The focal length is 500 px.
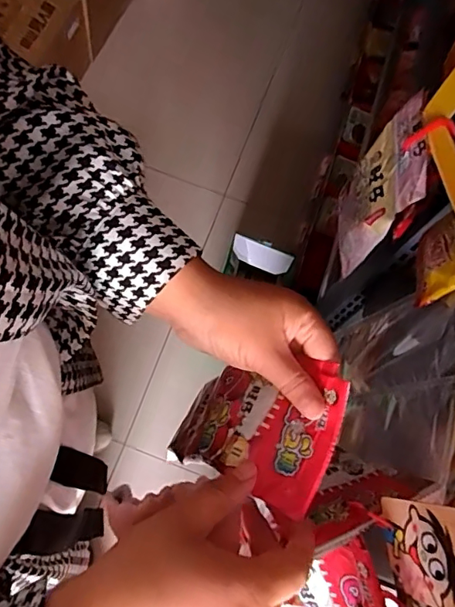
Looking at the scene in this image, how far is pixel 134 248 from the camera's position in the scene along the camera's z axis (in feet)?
1.061

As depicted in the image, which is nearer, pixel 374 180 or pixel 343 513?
pixel 343 513

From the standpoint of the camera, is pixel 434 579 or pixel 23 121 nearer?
pixel 434 579

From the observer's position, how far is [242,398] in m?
0.355

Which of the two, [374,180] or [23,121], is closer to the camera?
[23,121]

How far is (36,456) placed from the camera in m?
0.288

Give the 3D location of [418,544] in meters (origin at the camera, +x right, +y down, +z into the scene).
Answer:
(0.104, 0.132, 0.284)

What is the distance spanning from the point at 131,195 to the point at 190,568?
226 millimetres

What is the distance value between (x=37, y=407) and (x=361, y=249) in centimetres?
32.0

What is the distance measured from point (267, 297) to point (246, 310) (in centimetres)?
1.7

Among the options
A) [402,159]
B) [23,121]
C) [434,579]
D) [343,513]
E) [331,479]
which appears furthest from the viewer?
[402,159]

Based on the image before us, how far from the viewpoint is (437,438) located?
1.173 ft

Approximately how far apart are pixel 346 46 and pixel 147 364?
127.7 centimetres

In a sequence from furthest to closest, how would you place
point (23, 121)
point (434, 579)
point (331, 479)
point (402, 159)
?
point (402, 159)
point (331, 479)
point (23, 121)
point (434, 579)

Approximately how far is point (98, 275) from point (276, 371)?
13.7cm

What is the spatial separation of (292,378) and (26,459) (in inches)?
6.64

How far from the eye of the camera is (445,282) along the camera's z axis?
0.392 metres

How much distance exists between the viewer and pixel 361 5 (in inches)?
70.22

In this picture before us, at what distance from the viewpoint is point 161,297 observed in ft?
1.081

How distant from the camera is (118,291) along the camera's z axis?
1.124 ft

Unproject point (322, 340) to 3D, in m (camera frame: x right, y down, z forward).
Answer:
(0.062, 0.024, 0.334)

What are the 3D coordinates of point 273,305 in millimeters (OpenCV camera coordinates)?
(29, 1, 330)

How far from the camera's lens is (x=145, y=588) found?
0.253 metres
